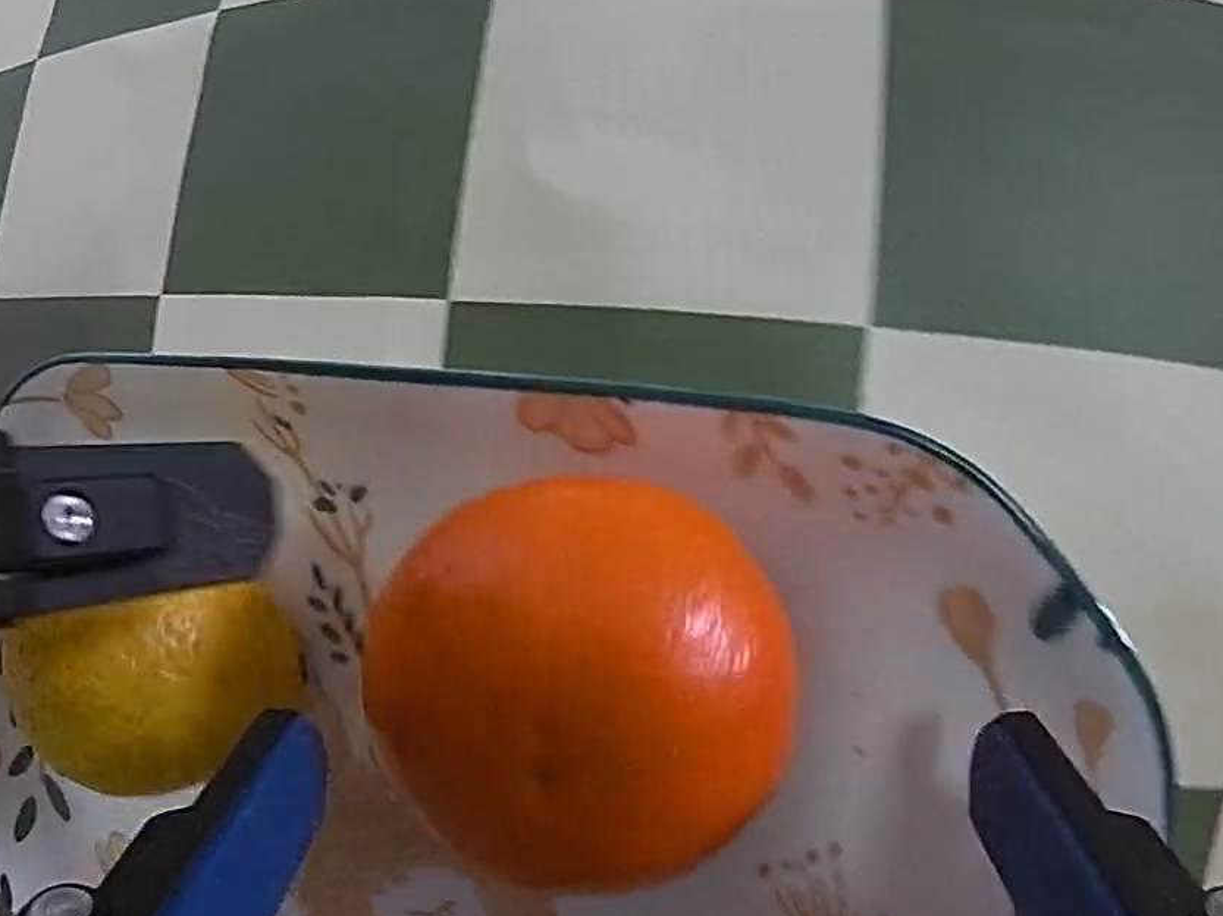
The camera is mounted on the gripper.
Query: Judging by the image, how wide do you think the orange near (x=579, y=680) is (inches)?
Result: 2.4 inches.
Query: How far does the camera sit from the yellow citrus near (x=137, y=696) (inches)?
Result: 4.8 inches.
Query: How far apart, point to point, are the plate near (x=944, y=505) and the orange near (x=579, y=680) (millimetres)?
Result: 56 millimetres.
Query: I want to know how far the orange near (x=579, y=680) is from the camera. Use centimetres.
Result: 10.8 centimetres.
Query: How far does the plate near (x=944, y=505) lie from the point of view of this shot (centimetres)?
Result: 12.2 centimetres.
